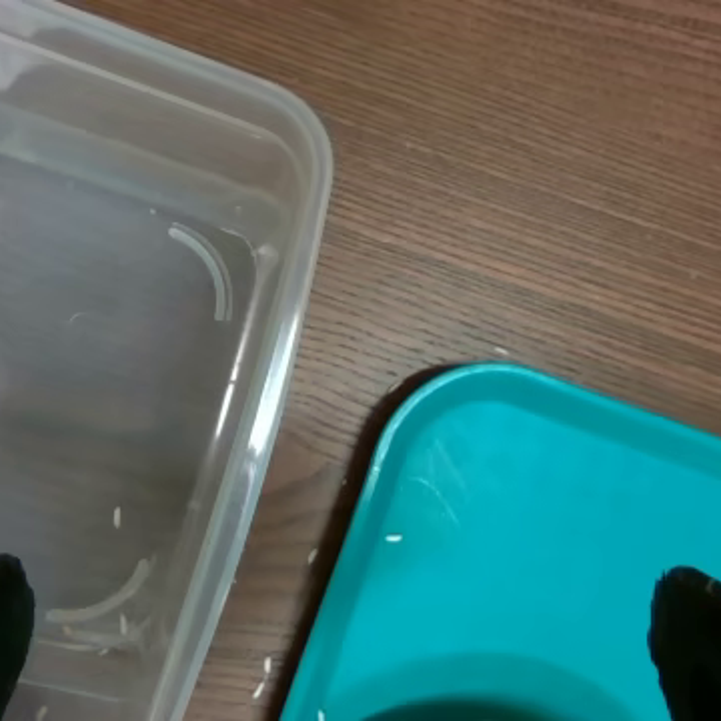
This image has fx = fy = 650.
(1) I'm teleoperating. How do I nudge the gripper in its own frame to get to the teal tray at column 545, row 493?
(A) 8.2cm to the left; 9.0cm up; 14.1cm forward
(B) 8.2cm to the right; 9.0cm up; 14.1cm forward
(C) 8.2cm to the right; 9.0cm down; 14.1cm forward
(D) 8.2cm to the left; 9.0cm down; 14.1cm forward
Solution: (C) 8.2cm to the right; 9.0cm down; 14.1cm forward
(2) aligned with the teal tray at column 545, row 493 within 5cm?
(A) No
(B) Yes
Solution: (A) No
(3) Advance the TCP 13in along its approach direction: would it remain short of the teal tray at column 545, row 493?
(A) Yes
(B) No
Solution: (B) No
